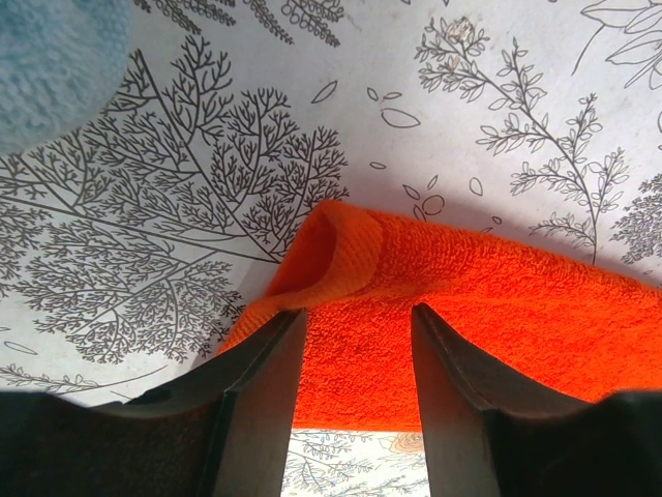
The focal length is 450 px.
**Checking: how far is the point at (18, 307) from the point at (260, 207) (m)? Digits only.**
0.073

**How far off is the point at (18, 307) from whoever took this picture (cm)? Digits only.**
12.8

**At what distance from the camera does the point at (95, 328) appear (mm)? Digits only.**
140

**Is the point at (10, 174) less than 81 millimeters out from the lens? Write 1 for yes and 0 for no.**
0

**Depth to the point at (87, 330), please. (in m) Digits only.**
0.139

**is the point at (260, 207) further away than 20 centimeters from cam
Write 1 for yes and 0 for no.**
0

